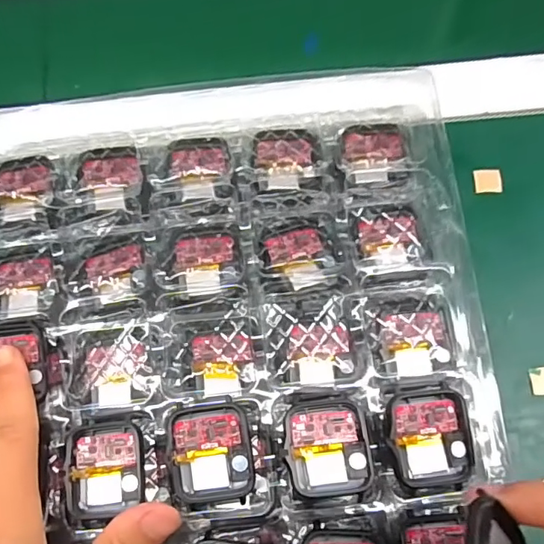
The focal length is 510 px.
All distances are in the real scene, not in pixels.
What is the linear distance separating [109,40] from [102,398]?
1.03m

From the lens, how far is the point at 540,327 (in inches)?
11.89

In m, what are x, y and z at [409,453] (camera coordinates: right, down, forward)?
(0.063, 0.085, 0.231)

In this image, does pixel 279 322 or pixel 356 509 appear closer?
pixel 356 509

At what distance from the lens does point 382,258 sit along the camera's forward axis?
0.27 meters

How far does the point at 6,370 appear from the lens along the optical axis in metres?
0.23

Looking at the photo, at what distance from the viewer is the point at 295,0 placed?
99.7cm

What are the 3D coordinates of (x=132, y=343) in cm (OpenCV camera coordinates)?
(-7.0, 3.6, 24.7)

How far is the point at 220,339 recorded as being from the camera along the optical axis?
24.9cm

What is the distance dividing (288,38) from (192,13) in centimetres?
18.6

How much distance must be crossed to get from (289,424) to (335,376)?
40 millimetres

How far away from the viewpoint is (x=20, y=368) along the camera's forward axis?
0.751ft

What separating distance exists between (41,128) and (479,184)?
0.26 m

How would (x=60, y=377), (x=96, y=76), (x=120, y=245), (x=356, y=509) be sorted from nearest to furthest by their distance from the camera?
(x=356, y=509) < (x=60, y=377) < (x=120, y=245) < (x=96, y=76)

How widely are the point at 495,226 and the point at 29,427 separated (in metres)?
0.28

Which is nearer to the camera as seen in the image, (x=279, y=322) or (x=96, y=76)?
(x=279, y=322)

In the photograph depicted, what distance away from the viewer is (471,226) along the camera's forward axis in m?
0.33

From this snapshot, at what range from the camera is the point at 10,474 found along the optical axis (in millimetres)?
198

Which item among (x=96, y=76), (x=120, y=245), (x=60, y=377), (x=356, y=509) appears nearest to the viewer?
(x=356, y=509)

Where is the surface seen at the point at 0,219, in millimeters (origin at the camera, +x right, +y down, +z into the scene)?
(-149, -27, 279)

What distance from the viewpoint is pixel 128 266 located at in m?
0.27

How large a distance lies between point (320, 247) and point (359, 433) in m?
0.10
